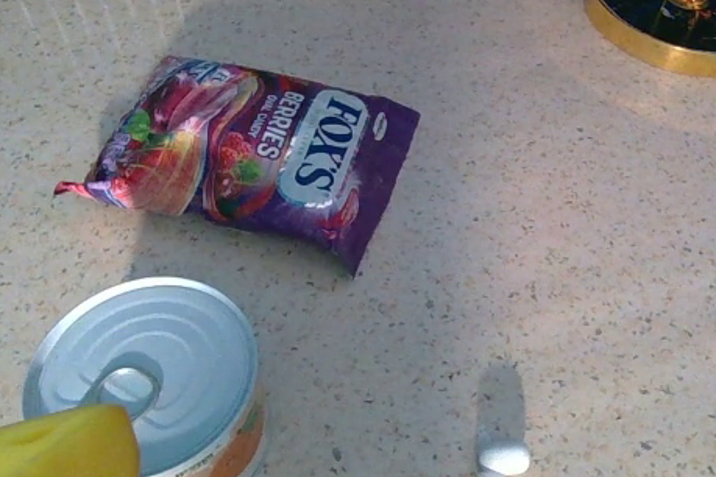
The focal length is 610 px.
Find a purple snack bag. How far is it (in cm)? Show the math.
Position in the image: (256, 150)
Edges: (124, 120), (390, 192)
Span in pixels = √((390 - 124)² + (192 - 120)²) = 276 px
Actual span ≈ 14.6 cm
Distance = focal length · actual span / span in pixels = 610 · 14.6 / 276 = 32.3 cm
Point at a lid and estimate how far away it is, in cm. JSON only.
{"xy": [163, 348], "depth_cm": 21.3}
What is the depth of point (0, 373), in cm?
26.2
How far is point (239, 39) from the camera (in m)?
0.426
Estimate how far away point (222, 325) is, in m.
0.220
